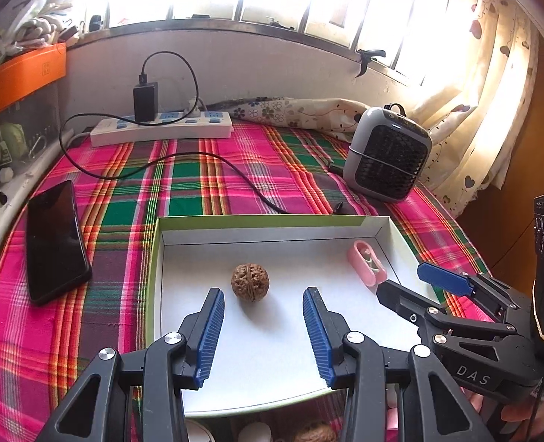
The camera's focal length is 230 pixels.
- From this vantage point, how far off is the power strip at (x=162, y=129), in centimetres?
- Estimated at 32.6 centimetres.
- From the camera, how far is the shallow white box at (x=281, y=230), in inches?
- It's about 8.4 inches away.
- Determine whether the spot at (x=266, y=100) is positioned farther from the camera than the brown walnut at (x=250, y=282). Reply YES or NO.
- YES
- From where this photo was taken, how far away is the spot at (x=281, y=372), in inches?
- Roughly 5.4 inches.
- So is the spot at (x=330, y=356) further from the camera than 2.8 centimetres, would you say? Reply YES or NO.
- YES
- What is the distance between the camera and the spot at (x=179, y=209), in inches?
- Approximately 8.9 inches.
